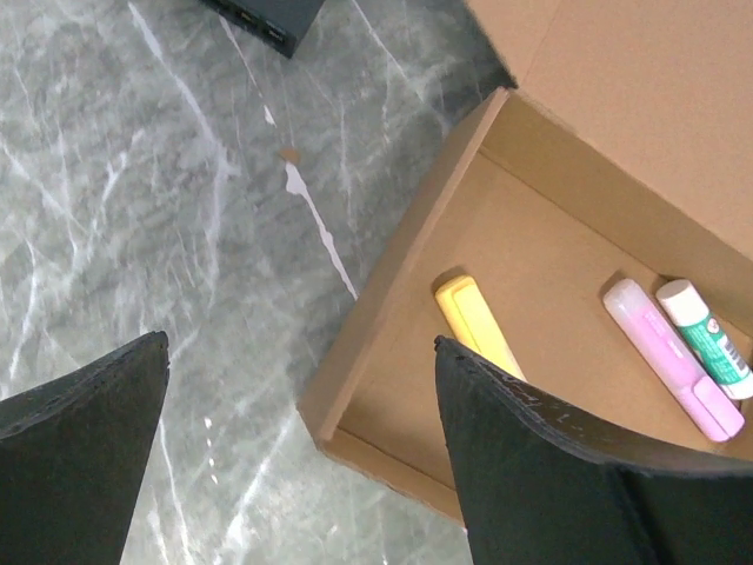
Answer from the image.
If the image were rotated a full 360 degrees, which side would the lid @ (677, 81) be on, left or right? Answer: right
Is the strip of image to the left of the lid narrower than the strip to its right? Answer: no
